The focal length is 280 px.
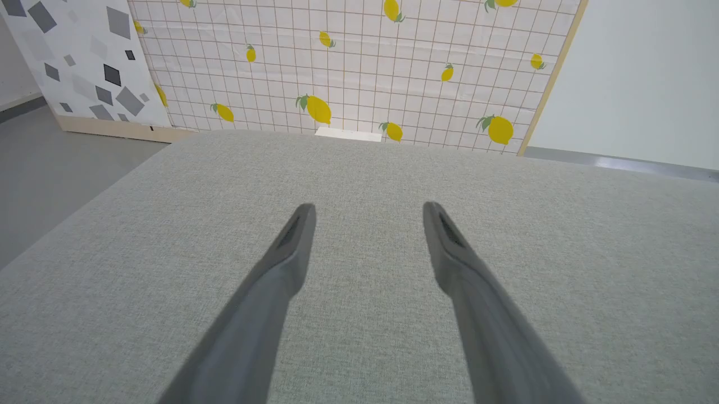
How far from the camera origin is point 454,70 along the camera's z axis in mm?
805

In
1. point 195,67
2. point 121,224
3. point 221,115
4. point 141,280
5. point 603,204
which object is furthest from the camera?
point 221,115

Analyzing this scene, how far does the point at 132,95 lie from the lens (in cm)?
100.2

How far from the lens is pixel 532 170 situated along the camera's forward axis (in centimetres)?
36.8

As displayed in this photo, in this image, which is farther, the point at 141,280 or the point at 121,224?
the point at 121,224

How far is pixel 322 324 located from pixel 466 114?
846mm

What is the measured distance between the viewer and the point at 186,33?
2.764ft

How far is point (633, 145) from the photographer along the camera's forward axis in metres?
1.024

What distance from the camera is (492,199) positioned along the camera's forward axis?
310 mm

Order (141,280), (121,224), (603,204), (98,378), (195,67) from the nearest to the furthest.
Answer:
(98,378)
(141,280)
(121,224)
(603,204)
(195,67)

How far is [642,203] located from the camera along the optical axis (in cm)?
32.0

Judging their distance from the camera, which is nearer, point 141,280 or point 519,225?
point 141,280

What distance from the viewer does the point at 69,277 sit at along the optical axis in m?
0.218

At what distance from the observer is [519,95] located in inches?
32.14

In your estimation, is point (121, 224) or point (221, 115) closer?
point (121, 224)

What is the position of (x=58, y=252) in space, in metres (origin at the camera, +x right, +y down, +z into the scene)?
(-0.273, 0.056, 0.240)

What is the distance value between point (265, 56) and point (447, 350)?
92.4cm

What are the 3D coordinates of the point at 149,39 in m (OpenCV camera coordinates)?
(-0.670, -0.490, 0.867)

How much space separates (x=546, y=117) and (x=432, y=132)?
0.463 metres

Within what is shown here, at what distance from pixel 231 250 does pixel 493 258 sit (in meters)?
0.229

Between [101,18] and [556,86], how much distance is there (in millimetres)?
1531

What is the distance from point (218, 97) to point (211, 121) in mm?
109

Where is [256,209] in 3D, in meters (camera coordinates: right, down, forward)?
(-0.105, 0.018, 0.289)
